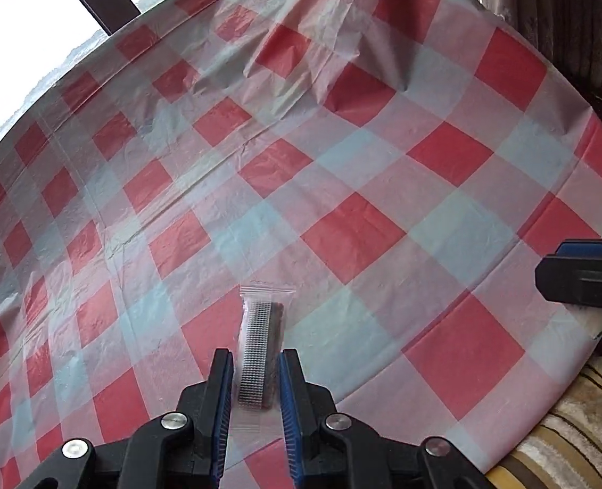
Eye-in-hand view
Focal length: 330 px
1. farther from camera: the red-and-white checked tablecloth located at [312, 146] than the spot at pixel [68, 177]? Write 1 for yes and 0 for no.
0
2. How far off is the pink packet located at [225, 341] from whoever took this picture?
No pink packet in this image
3. So how far away from us is the spot at pixel [224, 205] in this picture?
292 millimeters
